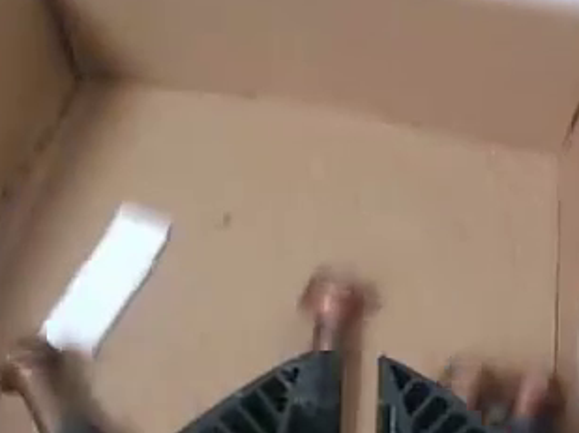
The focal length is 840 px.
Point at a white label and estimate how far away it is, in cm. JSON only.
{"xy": [107, 278], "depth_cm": 26.6}
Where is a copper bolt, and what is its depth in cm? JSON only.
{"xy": [332, 297], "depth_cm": 25.6}
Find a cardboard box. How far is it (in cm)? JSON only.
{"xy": [317, 15], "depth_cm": 27.9}
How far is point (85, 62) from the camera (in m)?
0.307
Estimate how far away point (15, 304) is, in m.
0.259
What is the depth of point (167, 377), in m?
0.253
